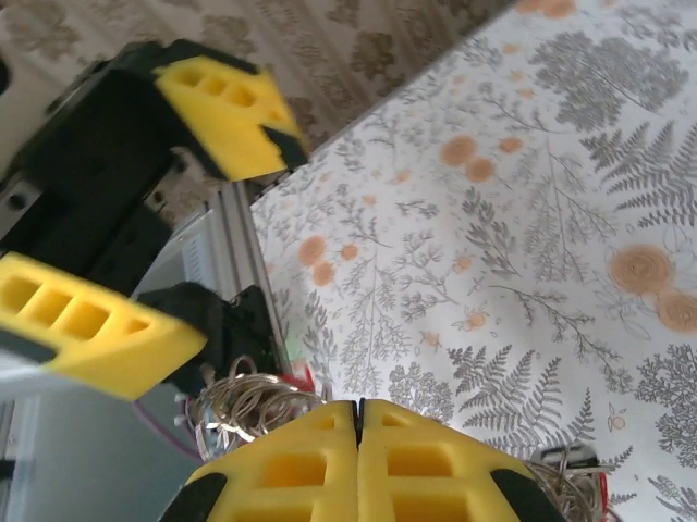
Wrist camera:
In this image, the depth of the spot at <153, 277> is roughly 0.667 meters.
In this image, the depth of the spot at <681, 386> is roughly 0.281 meters.
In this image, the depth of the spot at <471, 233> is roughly 0.413 meters.
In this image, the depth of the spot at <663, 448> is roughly 0.273 meters.
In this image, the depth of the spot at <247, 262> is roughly 0.564 meters.
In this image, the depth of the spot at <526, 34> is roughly 0.485 meters.
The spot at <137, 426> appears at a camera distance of 0.536 meters.
